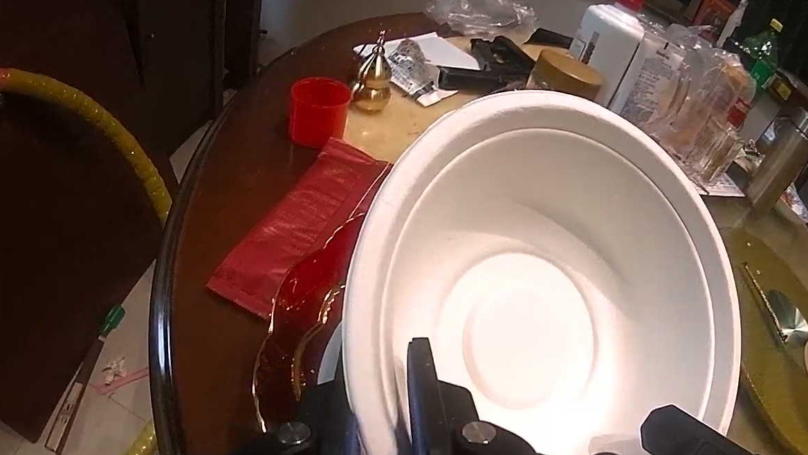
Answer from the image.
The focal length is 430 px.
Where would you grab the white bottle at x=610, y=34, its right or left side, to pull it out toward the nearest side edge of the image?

right

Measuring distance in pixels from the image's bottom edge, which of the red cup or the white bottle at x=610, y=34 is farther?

the white bottle

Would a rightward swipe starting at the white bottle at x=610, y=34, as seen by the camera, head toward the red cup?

no

